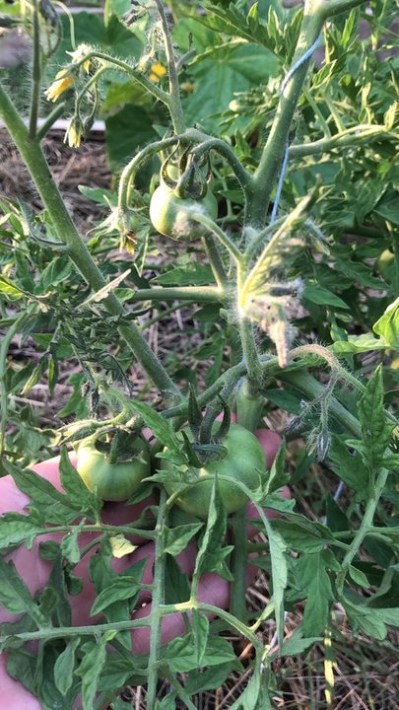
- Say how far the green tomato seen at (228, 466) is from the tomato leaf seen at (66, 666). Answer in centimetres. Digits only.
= 10.7
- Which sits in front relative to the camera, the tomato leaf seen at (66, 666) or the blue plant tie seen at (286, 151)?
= tomato leaf
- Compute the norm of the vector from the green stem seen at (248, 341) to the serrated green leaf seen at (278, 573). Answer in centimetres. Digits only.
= 9.3
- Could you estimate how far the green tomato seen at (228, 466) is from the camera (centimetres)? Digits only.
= 44.4
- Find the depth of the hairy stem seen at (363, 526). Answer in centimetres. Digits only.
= 41.9
